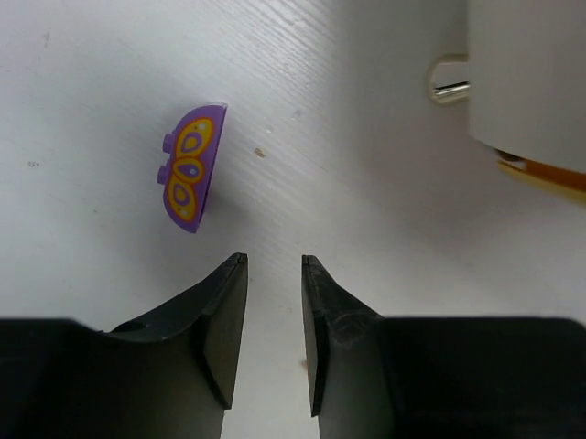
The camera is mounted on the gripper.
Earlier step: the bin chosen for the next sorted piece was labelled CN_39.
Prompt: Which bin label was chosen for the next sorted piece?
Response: The chosen bin was labelled CN_39.

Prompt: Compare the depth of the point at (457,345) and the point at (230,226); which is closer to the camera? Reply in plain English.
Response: The point at (457,345) is nearer.

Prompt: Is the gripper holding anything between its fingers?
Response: No, it's empty.

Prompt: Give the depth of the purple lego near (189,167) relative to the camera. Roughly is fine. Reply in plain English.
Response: It's about 7 inches away.

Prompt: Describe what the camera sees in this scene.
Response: Two dark gripper fingers reach in from the bottom over a pale, slightly marked surface. A small purple piece with a yellow-orange pattern and two short pegs lies on the left. At the upper right is part of a larger white or grey object with a metallic loop beside it and an orange-yellow edge below.

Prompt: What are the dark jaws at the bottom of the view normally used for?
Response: They are used for gripping and picking up objects.

